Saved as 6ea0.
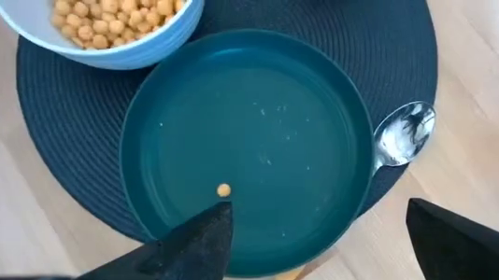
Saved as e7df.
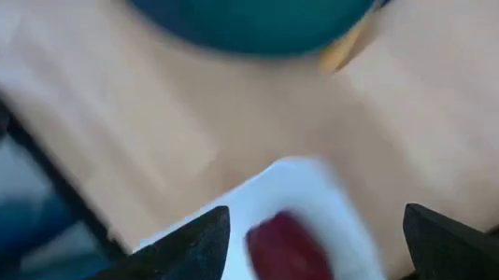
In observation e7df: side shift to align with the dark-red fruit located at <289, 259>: 0.9 cm to the left.
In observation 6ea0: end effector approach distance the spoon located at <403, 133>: 15.5 cm.
